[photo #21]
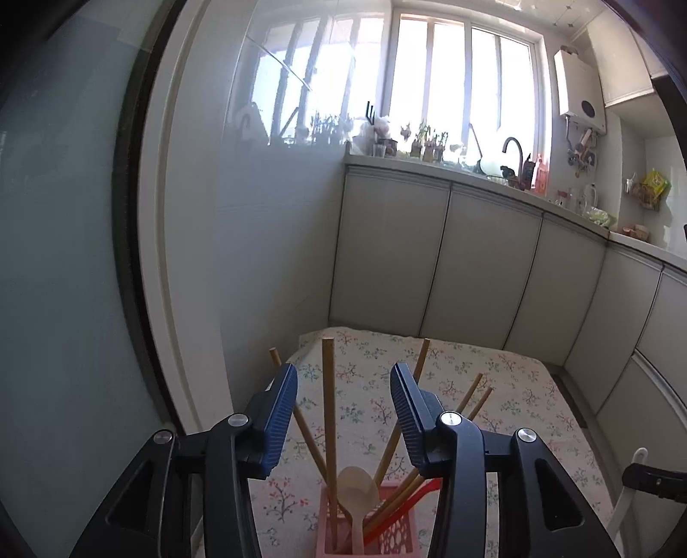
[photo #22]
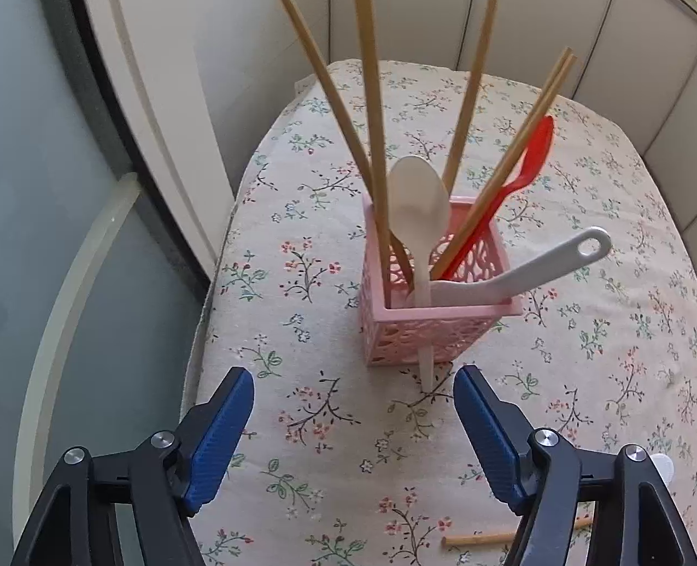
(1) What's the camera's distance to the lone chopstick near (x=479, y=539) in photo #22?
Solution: Along the camera's viewing axis, the lone chopstick near (x=479, y=539) in photo #22 is 17.5 centimeters out.
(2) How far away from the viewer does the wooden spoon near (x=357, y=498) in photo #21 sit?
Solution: Along the camera's viewing axis, the wooden spoon near (x=357, y=498) in photo #21 is 16.7 centimeters out.
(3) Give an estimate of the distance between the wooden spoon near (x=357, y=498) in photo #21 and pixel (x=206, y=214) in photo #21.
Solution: In the real scene, the wooden spoon near (x=357, y=498) in photo #21 and pixel (x=206, y=214) in photo #21 are separated by 24.9 centimeters, point to point.
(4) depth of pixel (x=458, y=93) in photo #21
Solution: In camera coordinates, pixel (x=458, y=93) in photo #21 has a depth of 118.2 centimeters.
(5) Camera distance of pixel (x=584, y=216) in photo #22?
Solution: Along the camera's viewing axis, pixel (x=584, y=216) in photo #22 is 33.5 centimeters out.
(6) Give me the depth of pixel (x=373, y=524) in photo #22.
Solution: The distance between the lens and pixel (x=373, y=524) in photo #22 is 18.5 centimeters.
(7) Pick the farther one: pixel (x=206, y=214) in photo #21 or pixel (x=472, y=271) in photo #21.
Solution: Looking at pixel (x=206, y=214) in photo #21 and pixel (x=472, y=271) in photo #21, the one further back is pixel (x=472, y=271) in photo #21.
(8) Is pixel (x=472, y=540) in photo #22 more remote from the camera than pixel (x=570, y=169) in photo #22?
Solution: no
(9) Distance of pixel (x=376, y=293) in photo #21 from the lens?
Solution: Measured from the camera, pixel (x=376, y=293) in photo #21 is 108.7 centimeters away.
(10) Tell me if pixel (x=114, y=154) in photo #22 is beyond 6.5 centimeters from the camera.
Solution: yes
